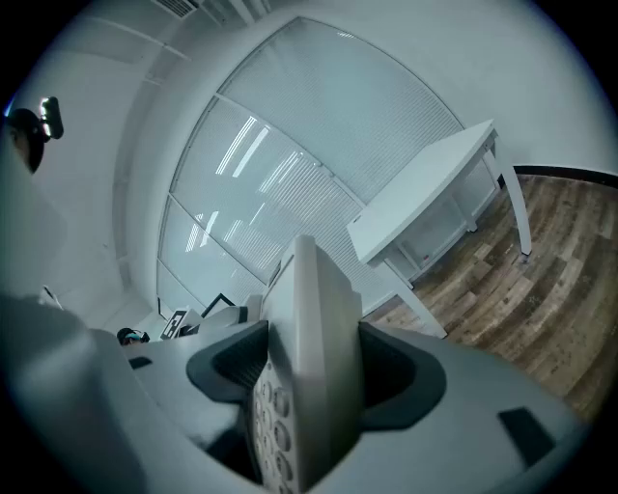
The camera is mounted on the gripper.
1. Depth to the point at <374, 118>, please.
76 centimeters
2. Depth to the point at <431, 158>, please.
54 centimeters
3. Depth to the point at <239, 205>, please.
111 centimeters
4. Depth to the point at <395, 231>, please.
42 centimeters
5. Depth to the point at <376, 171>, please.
89 centimeters
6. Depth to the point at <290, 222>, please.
111 centimeters
